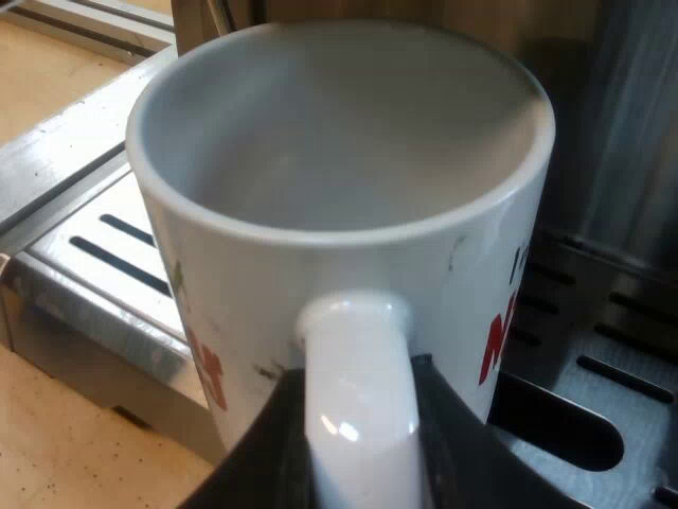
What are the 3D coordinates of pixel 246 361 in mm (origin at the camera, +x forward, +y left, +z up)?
(124, 20, -18)

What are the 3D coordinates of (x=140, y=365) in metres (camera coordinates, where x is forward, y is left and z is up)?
(0.222, 0.071, -0.034)

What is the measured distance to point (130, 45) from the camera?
46.0cm

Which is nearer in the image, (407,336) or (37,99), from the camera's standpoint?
(407,336)

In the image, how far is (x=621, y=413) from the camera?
195 mm

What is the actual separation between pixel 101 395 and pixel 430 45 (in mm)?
188

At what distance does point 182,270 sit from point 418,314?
0.142 feet

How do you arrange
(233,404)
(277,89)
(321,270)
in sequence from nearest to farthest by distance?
(321,270)
(233,404)
(277,89)

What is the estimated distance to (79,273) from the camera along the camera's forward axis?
247 millimetres

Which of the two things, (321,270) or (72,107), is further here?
(72,107)

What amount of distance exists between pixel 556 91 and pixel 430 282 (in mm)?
124

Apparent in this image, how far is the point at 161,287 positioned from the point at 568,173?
5.95 inches

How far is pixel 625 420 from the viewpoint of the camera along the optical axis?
0.632 ft

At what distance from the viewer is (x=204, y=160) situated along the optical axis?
0.498 ft

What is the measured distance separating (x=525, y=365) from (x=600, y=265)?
0.054 m

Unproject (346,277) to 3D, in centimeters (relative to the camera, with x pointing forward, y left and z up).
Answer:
(10.4, 0.0, -0.2)

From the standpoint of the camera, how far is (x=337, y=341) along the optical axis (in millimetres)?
99

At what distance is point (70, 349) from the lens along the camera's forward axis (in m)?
0.247

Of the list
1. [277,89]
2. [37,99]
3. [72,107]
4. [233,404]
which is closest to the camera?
[233,404]

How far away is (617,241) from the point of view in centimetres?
23.2

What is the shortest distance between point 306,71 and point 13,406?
0.202 metres

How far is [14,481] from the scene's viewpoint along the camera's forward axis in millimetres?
248

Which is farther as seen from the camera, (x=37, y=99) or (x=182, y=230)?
(x=37, y=99)
